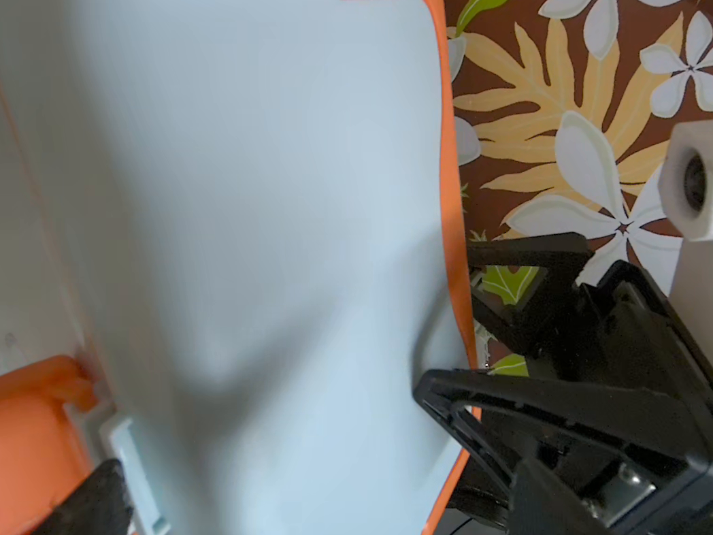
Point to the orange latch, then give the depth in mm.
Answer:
(3, 463), 96 mm

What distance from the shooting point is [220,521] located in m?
0.102

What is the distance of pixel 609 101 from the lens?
1.821 ft

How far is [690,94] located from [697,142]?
45.6 cm

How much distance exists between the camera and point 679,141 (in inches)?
6.54

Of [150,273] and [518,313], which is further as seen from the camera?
[518,313]

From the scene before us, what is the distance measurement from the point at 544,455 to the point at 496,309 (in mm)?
84

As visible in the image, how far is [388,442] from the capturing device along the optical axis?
0.154 m

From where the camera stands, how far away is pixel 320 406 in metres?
0.120

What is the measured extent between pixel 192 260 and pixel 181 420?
0.105ft

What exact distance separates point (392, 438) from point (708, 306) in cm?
12.7

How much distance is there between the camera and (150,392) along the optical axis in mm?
93

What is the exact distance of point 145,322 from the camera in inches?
3.44

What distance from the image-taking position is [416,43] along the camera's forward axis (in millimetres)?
147

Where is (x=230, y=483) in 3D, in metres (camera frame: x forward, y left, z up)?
(0.101, 0.028, -0.043)

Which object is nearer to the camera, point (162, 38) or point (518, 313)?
point (162, 38)

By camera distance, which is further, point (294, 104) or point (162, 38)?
point (294, 104)

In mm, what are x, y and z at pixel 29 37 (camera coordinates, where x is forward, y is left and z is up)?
(70, 56, 37)
